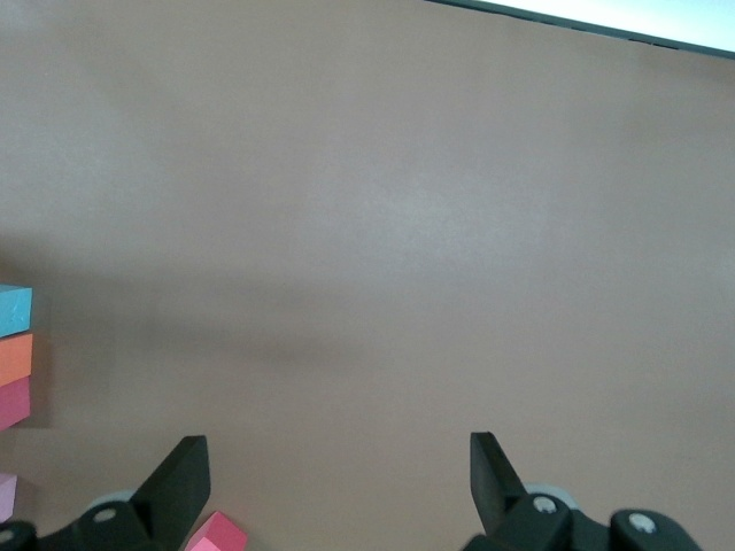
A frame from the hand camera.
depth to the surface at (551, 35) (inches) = 23.9
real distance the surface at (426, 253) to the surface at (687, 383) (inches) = 17.1
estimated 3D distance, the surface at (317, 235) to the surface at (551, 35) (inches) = 16.8
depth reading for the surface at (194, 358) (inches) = 24.6
